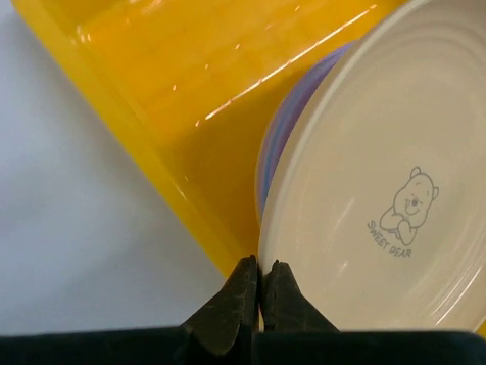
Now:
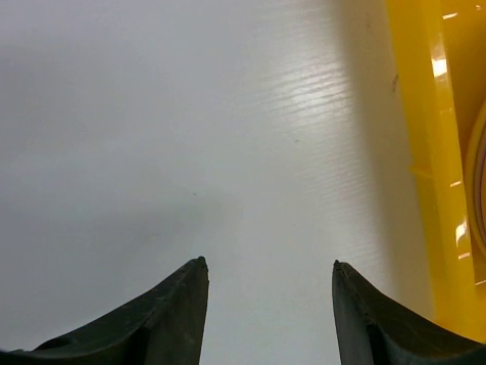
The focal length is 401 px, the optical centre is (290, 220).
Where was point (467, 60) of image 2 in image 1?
[242, 145]
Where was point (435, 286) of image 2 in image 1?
hidden
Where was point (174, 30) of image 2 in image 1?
out of view
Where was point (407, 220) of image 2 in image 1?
hidden
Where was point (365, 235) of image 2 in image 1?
hidden
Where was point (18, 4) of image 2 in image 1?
out of view
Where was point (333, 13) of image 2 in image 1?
[99, 155]
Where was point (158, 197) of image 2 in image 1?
hidden
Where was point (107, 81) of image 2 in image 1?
out of view
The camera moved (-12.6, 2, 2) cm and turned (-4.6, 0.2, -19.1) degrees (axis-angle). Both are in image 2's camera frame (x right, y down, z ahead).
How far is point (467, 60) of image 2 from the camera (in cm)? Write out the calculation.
In image 1: (242, 145)
Lens distortion: small
Without the rotation = (242, 145) rotated by (4.6, -0.2, 19.1) degrees = (273, 99)
Disparity in x = 273 − 467 = -194 px
Pixels from centre = 273 − 290 = -17 px
Depth = (focal length × move right − pixels from centre × move ahead) ÷ disparity = (401 × (-12.6) − (-17) × 2) ÷ (-194) = (-5052.6 − (-34)) ÷ (-194) = -5018.6 ÷ (-194) = 25.9 cm
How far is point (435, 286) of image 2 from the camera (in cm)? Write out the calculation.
In image 1: hidden, so can't triangulate
Depth by eye ≈ 29.9 cm
